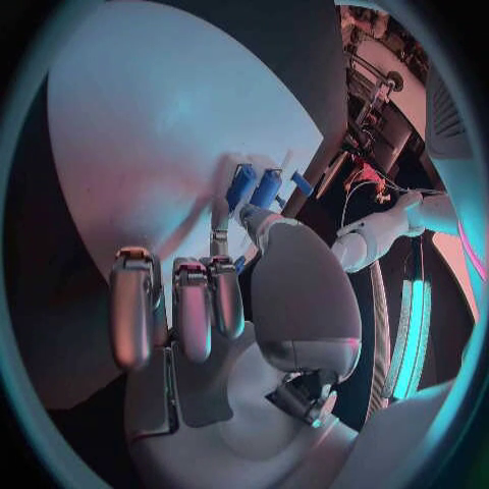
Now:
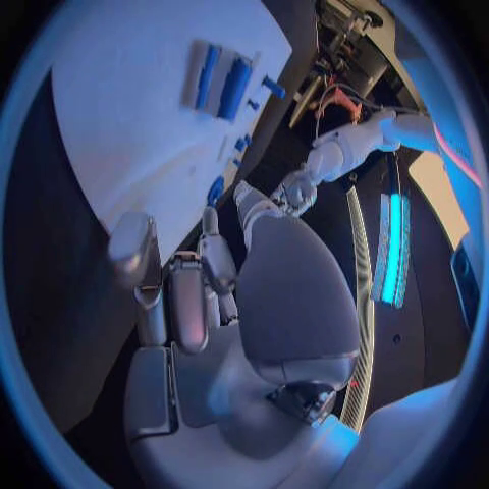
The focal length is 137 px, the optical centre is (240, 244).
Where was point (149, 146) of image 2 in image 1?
[171, 250]
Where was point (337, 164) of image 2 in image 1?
[361, 256]
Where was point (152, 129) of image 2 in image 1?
[175, 238]
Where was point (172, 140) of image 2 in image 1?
[195, 242]
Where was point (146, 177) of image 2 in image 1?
[167, 271]
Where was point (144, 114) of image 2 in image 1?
[167, 227]
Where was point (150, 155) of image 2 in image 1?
[172, 256]
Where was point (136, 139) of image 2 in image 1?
[159, 246]
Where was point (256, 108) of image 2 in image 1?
[282, 206]
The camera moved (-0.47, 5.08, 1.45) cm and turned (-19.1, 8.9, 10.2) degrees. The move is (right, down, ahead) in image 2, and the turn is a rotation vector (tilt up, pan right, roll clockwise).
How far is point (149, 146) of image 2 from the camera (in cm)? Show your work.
Match in image 1: (171, 250)
Lens distortion: too large to triangulate
Depth by eye ≈ 9.7 cm
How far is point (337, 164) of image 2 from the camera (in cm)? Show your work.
Match in image 1: (361, 256)
Lens distortion: too large to triangulate
Depth by eye ≈ 28.3 cm
